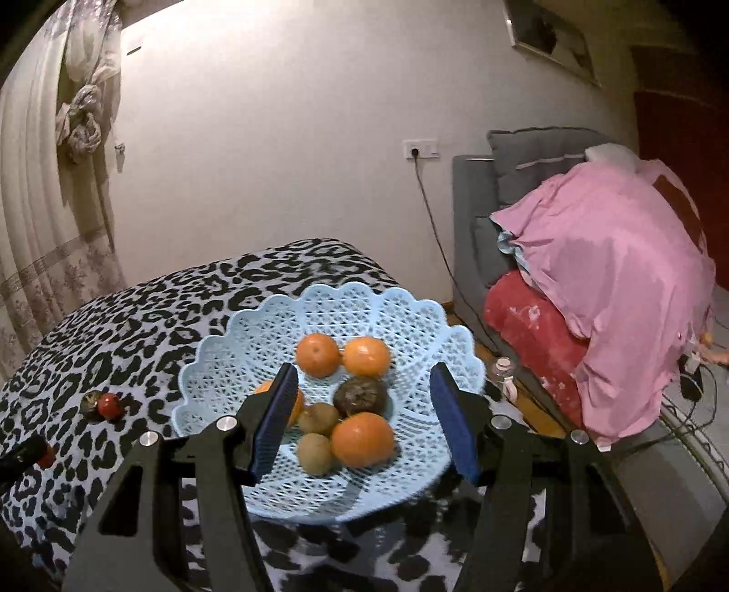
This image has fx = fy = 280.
Prompt: Determine whether the spot at pixel (385,169) is located at a distance greater than 600 mm from the camera. Yes or no?
Response: Yes

Prompt: Quick one: depth of the spot at pixel (170,262)? Answer in a sentence.
Response: The distance from the camera to the spot at pixel (170,262) is 1073 mm.

Prompt: The spot at pixel (461,304): less than 2700 mm from camera? Yes or no?
Response: Yes

Prompt: Answer this for the image: the spot at pixel (253,459) closer to the camera than the spot at pixel (433,183)? Yes or no?
Response: Yes

Prompt: In terms of distance to the camera, which is greater: the spot at pixel (185,124) or the spot at pixel (543,93)? Answer in a sentence.
Response: As for the spot at pixel (185,124) and the spot at pixel (543,93), the farther away is the spot at pixel (543,93).

Prompt: The spot at pixel (461,304) is how far from the spot at pixel (433,183)? Answer in a sentence.
Response: The distance of the spot at pixel (433,183) from the spot at pixel (461,304) is about 642 mm.

